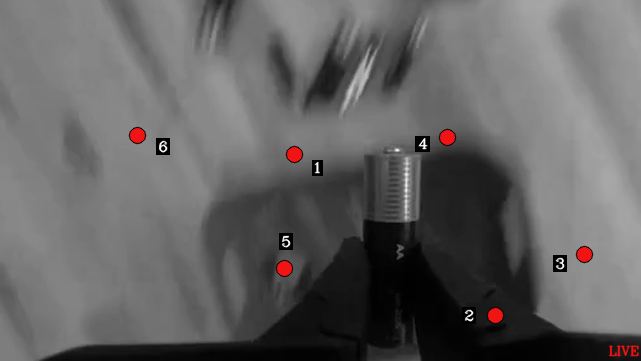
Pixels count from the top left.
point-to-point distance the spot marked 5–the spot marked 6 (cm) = 13
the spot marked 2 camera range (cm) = 6
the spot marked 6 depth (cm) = 27
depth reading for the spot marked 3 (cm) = 23
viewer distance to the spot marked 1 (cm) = 26
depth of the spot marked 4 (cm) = 24
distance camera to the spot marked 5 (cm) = 26
